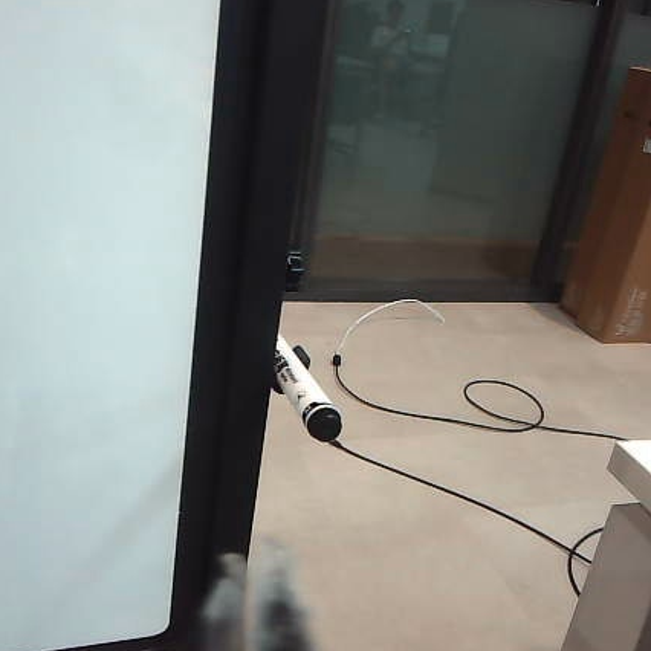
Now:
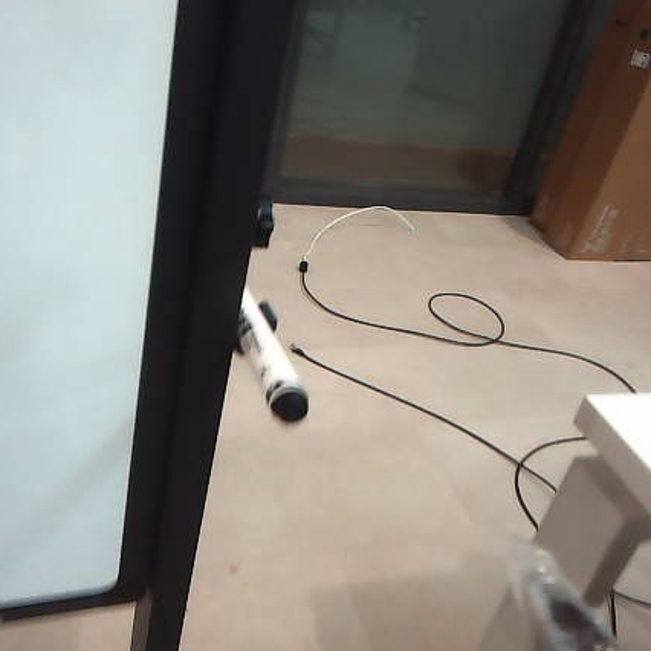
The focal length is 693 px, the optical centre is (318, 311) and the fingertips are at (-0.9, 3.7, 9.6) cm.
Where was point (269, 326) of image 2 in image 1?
[303, 365]
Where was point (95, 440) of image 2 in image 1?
[143, 481]
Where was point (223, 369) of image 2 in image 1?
[263, 401]
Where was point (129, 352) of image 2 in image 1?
[175, 390]
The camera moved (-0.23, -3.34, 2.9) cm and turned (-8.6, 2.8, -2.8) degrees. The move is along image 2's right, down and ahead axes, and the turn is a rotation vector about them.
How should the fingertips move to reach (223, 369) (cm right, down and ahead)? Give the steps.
Match in image 1: (263, 401)
Lens distortion: small
With the camera's turn undone = (263, 401) rotated by (8.6, -2.8, 2.8) degrees = (227, 293)
Disparity in y = 293 - 369 = -76 px
Pixels from centre = 293 - 311 = -18 px
Depth = (focal length * move down - pixels from centre * move ahead) / disparity = (693 * (-3.34) - (-18) * 2.9) / (-76) = (-2314.62 - (-52.2)) / (-76) = -2262.42 / (-76) = 29.8 cm
Right of the camera = (x - centre x) * depth / focal length = (223 - 318) * 29.8 / 693 = -4.1 cm
Down from the camera = (y - centre y) * depth / focal length = (369 - 311) * 29.8 / 693 = 2.5 cm
From the fingertips = (right, down, depth) - fingertips = (-4.1, 2.5, 29.8) - (-0.9, 3.7, 9.6) = (-3.2, -1.2, 20.2) cm
Would the fingertips close on that exact spot? no
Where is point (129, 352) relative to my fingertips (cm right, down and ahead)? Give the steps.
Match in image 1: (175, 390)
Lens distortion: small
With the camera's turn undone = (175, 390) rotated by (8.6, -2.8, 2.8) degrees = (139, 278)
Disparity in y = 278 - 352 = -74 px
Pixels from centre = 278 - 311 = -33 px
Depth = (focal length * move down - pixels from centre * move ahead) / disparity = (693 * (-3.34) - (-33) * 2.9) / (-74) = (-2314.62 - (-95.7)) / (-74) = -2218.92 / (-74) = 30.0 cm
Right of the camera = (x - centre x) * depth / focal length = (129 - 318) * 30.0 / 693 = -8.2 cm
Down from the camera = (y - centre y) * depth / focal length = (352 - 311) * 30.0 / 693 = 1.8 cm
From the fingertips = (right, down, depth) - fingertips = (-8.2, 1.8, 30.0) - (-0.9, 3.7, 9.6) = (-7.3, -1.9, 20.4) cm
Would the fingertips close on that exact spot? no
